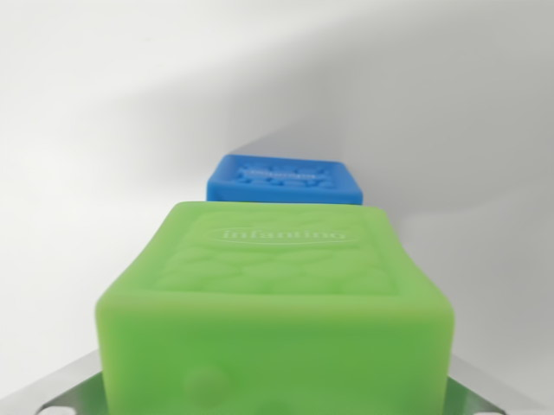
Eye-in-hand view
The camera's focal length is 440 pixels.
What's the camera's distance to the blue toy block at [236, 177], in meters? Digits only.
0.156
